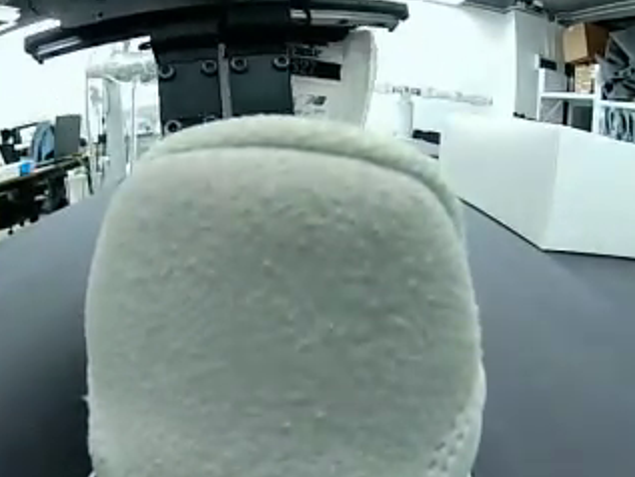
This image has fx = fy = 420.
The camera is separated from point (463,161) by 0.6 metres.
Comparing how far point (541,65) and point (57,325) are from the camera, the farther is point (541,65).
Ranking point (535,37) and point (593,87) by depth, the farther comes out as point (535,37).
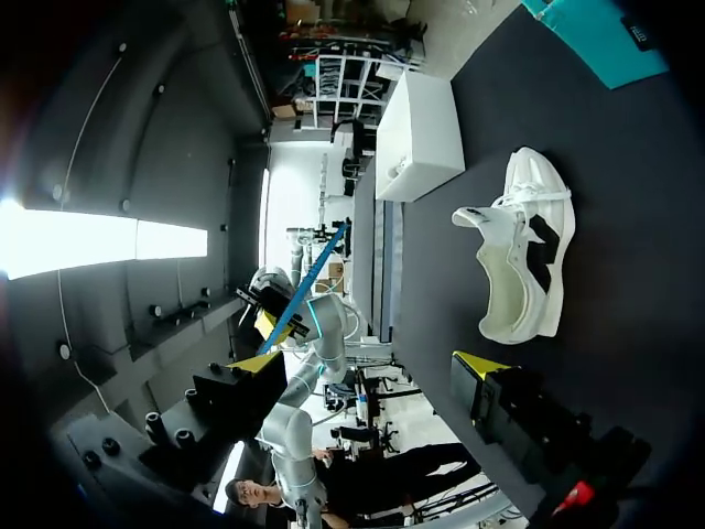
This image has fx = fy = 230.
The camera is separated from point (371,305) by 1.6 metres.
Comparing how far point (486,453) and point (205,127) are from the camera, the farther is point (205,127).
Ranking point (195,270) and point (534,290) by depth, the farther comes out as point (195,270).
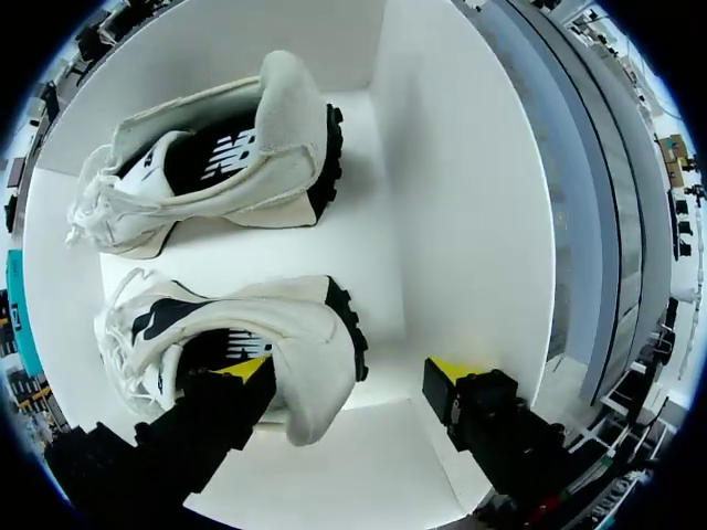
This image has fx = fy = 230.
The camera is separated from point (313,239) by 0.2 metres.
Comparing how far point (301,346) and point (356,142) are from the camera, the farther is point (356,142).
Ranking point (507,115) and point (392,113) by depth, the farther comes out as point (392,113).
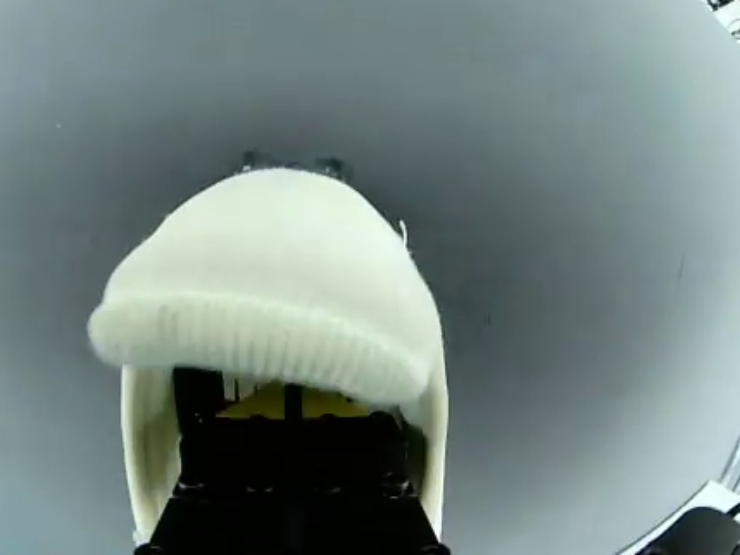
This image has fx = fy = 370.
The camera is separated from point (561,238) by 0.2 metres.
